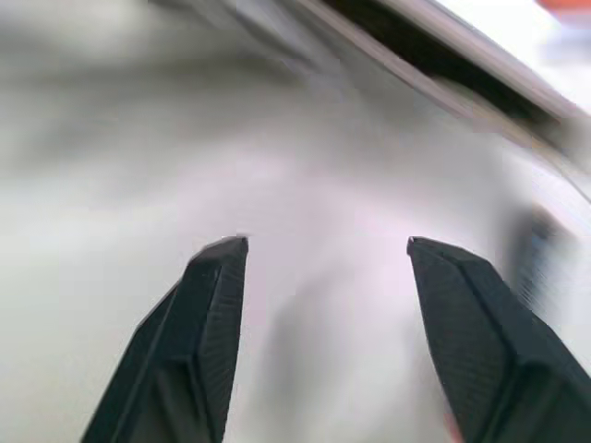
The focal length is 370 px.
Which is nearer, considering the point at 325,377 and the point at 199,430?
the point at 199,430

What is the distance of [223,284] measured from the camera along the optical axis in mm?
71

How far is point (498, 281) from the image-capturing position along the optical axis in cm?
7.0

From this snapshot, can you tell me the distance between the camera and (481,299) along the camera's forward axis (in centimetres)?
6.6

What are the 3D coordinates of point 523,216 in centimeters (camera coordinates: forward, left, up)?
(18.5, -12.0, 0.3)

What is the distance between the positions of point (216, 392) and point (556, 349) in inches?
2.32

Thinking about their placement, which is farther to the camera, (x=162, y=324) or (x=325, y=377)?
(x=325, y=377)

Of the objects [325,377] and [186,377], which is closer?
[186,377]

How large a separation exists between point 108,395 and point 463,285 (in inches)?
2.57

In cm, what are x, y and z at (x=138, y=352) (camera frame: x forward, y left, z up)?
(6.0, 2.5, -2.2)

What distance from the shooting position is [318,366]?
0.116m

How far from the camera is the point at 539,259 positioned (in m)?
0.177

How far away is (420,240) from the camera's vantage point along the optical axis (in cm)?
9.5

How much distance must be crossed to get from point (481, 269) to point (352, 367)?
2.42 inches

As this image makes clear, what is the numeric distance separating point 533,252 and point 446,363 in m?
0.136

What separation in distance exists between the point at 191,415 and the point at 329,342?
6.5 cm

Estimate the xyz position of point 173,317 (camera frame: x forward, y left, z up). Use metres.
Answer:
(0.064, 0.021, -0.017)

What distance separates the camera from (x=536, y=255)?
17.7 cm

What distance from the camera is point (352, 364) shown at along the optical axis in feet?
0.388

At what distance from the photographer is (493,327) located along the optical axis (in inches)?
2.42

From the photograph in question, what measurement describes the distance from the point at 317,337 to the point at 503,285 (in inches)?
2.58
